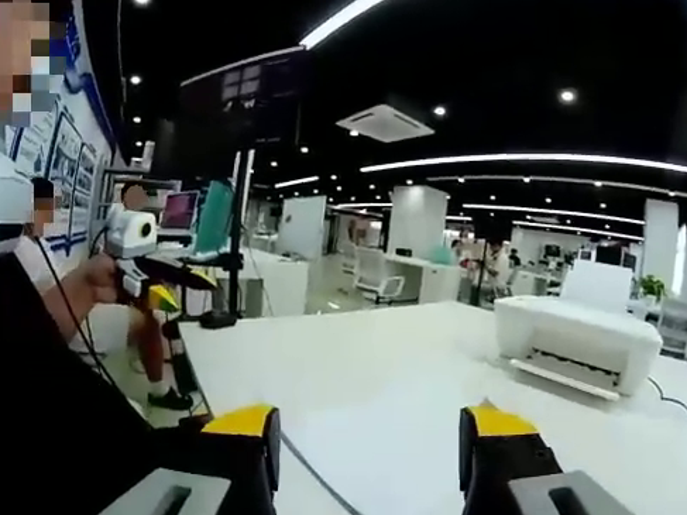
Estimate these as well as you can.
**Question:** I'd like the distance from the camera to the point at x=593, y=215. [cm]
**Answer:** 444.2 cm

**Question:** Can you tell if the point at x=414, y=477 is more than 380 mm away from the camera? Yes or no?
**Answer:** no

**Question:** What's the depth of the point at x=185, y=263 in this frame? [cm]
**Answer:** 84.8 cm

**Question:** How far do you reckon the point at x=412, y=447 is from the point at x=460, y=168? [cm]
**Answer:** 537.8 cm

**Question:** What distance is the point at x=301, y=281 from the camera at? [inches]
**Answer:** 93.6 in

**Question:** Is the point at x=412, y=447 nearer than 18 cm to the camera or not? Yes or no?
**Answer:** no

